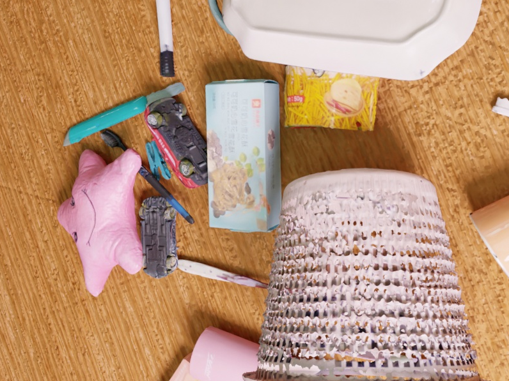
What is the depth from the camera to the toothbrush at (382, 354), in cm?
66.6
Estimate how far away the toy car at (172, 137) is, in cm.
72.0
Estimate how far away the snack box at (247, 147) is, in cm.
68.6
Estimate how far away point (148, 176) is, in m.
0.744
